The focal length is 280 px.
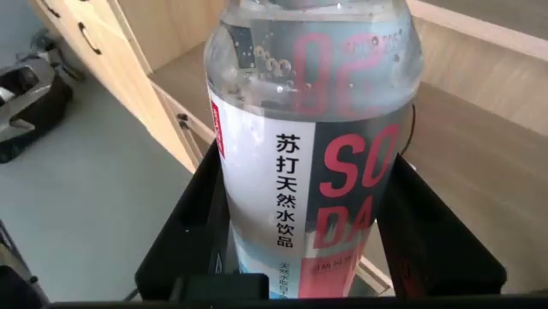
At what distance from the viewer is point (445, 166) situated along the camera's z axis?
1.770ft

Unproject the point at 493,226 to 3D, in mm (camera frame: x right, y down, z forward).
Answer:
(369, 125, 464)

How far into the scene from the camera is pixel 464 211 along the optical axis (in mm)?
485

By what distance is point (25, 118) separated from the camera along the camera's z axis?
142.8 cm

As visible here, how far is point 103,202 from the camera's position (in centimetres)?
124.8

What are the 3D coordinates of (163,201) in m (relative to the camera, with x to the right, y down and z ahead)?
(-0.481, 0.216, 1.225)

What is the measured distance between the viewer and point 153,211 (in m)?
1.199

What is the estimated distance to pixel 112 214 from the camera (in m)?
1.211

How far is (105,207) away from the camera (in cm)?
123.3

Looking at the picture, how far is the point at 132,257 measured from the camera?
1.093 m

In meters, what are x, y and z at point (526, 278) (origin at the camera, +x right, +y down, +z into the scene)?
(0.380, 0.191, 0.417)

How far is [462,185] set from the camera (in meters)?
0.513
